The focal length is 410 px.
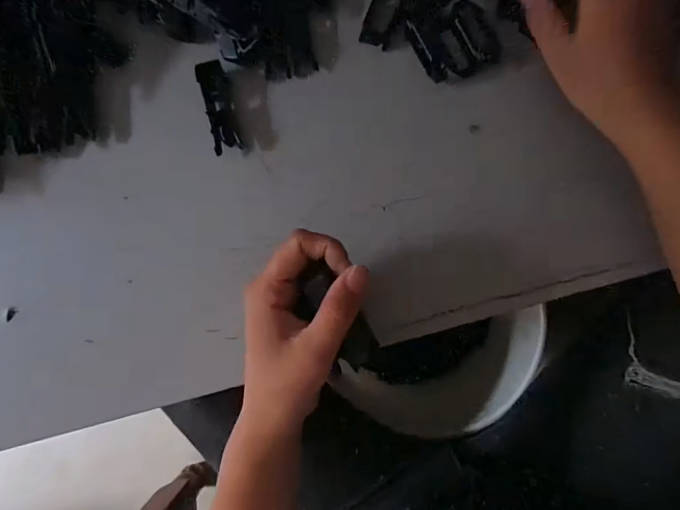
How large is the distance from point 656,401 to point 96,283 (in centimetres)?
45.9

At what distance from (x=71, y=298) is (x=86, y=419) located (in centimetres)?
9.1

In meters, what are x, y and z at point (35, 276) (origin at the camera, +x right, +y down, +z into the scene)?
(-0.227, 0.016, 0.318)

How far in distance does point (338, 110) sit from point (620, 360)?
13.02 inches

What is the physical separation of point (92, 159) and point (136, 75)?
0.070 metres

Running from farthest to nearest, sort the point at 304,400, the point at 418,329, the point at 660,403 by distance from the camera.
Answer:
the point at 660,403
the point at 418,329
the point at 304,400

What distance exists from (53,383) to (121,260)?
101mm

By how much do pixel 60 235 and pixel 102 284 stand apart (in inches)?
1.85

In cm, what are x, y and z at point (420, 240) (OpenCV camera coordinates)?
(6.0, -1.1, 29.8)

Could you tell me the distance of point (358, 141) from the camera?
304 millimetres

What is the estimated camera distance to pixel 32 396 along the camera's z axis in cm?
31.6

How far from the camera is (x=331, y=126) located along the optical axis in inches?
11.98

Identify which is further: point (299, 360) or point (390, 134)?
point (390, 134)

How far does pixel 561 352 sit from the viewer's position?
0.403 m

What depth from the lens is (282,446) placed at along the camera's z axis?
0.219 m

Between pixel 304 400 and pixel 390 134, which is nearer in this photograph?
pixel 304 400

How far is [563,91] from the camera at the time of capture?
9.79 inches

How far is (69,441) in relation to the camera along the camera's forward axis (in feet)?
3.199

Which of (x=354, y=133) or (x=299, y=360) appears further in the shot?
(x=354, y=133)

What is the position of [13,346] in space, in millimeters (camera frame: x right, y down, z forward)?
(-240, 67, 316)

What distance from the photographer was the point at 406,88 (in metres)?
0.296

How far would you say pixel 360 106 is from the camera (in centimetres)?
30.1

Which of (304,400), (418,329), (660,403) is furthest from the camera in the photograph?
(660,403)
